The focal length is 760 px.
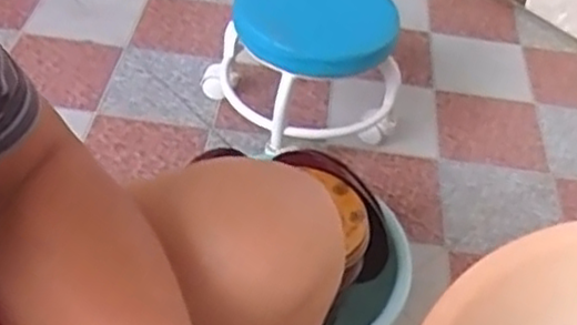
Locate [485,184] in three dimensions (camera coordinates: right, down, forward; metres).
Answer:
(0.316, 0.036, 1.210)

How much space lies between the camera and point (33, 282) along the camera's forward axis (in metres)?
0.38

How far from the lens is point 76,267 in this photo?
1.231 feet

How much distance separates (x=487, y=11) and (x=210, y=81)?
26.99 inches

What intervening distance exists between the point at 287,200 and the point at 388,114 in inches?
30.29

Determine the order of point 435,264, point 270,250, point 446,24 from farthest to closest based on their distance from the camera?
point 446,24, point 435,264, point 270,250

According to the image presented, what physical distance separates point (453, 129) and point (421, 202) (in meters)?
0.19

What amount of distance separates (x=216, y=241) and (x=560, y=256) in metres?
0.34

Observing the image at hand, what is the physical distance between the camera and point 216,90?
4.219 ft

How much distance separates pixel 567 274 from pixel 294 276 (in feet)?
1.02

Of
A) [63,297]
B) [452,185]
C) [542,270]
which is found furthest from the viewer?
[452,185]

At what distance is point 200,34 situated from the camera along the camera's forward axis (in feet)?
4.85

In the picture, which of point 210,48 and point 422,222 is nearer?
point 422,222

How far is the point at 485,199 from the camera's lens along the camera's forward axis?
1.19 metres

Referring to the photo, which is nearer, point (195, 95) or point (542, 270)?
point (542, 270)

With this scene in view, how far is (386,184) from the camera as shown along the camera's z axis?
1.20 meters

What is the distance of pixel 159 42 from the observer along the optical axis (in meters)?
1.44

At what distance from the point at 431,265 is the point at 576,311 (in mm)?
449

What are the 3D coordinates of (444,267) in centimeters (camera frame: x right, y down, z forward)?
(22.4, 15.2, 109.0)

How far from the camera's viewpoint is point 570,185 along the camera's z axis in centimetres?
121.2

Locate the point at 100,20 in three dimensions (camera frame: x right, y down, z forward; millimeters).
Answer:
(-358, -271, 1457)

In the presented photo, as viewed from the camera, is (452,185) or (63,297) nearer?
(63,297)

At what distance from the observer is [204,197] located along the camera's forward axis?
1.502ft
